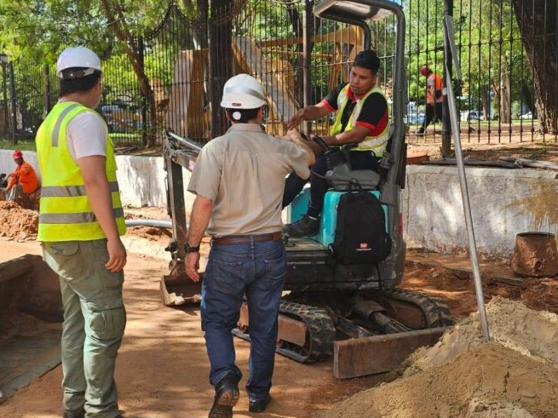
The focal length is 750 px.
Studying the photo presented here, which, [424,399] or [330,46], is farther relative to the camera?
[330,46]

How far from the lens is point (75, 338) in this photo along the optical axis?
4.43 meters

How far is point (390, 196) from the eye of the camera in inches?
226

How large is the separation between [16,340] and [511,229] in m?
5.37

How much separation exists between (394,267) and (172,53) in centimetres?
1050

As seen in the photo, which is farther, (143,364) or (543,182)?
(543,182)

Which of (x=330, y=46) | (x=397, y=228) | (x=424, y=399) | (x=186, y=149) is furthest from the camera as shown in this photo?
(x=330, y=46)

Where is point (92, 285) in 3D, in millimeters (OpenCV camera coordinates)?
(-1040, 427, 4194)

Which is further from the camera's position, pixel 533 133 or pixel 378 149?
pixel 533 133

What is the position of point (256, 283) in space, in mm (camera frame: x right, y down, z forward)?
(-134, 453, 4545)

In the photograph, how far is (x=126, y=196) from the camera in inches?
596

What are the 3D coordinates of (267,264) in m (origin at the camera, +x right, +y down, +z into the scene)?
(-0.07, 0.33, 4.51)

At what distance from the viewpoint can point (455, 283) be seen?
7970 millimetres

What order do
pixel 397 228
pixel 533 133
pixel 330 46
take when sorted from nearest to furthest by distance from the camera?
1. pixel 397 228
2. pixel 533 133
3. pixel 330 46

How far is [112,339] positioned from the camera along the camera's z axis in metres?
4.23

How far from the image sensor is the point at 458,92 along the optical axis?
1040cm

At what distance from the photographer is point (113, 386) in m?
4.34

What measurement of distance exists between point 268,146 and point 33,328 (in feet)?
9.84

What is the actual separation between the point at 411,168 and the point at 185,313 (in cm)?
385

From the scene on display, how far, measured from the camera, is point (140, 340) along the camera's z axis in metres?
6.25

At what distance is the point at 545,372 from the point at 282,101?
9199 millimetres

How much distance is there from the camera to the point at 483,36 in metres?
22.7

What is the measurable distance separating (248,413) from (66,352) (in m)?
1.17
